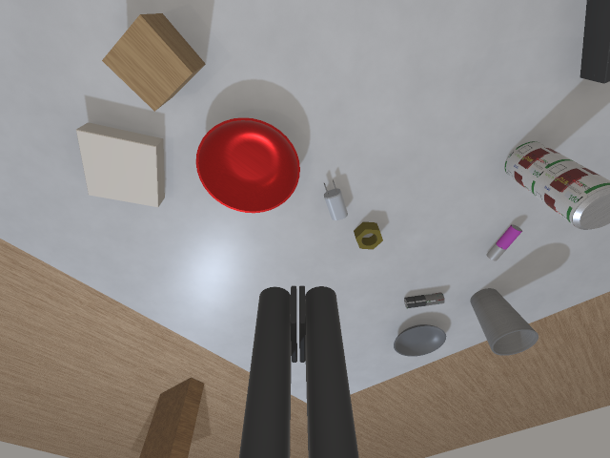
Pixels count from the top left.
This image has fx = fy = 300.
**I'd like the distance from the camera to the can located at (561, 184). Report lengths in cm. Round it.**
33 centimeters

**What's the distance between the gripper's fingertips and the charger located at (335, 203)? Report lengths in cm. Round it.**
32 centimeters

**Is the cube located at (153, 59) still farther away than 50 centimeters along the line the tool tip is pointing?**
no

